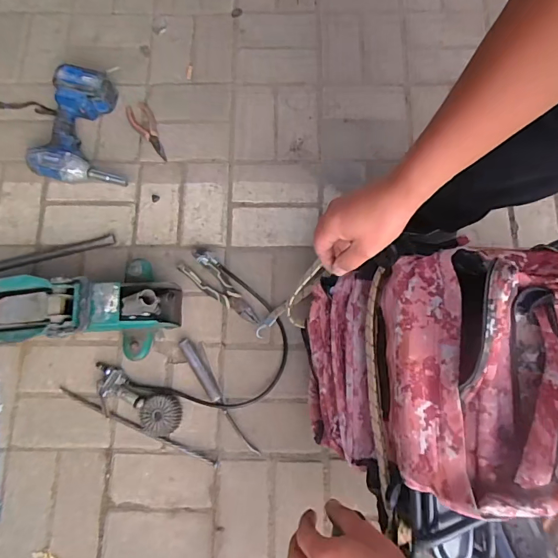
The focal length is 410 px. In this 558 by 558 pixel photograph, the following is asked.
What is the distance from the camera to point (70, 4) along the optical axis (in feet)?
3.13

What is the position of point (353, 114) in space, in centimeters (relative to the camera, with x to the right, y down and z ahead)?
(16.4, -36.3, 89.5)

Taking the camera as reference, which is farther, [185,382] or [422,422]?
[185,382]

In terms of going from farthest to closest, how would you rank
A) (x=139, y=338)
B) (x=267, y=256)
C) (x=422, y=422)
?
(x=267, y=256)
(x=139, y=338)
(x=422, y=422)

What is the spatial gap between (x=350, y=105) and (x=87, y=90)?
1.827 feet

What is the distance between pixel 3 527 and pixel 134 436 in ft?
0.90

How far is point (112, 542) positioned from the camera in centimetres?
71.7

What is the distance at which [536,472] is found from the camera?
426 mm

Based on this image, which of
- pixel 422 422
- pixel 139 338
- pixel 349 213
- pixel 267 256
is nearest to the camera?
pixel 349 213

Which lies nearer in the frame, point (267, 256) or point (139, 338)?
point (139, 338)

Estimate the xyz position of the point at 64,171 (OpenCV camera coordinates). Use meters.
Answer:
(-0.432, -0.217, 0.816)

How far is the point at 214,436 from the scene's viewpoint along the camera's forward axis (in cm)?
75.1

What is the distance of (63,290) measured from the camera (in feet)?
2.28

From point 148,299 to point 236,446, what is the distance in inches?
12.67

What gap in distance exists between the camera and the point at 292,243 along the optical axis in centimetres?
84.5

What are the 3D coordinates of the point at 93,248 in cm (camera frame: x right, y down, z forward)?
(-38.0, -6.2, 82.9)

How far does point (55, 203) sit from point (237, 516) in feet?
2.36

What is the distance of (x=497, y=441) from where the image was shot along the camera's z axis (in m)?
0.47

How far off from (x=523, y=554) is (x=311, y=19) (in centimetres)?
108.0

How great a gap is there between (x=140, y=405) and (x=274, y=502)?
29.8 cm

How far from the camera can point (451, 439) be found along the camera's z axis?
485 millimetres

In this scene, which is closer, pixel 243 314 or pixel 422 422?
pixel 422 422

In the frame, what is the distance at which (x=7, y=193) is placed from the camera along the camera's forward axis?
0.86m
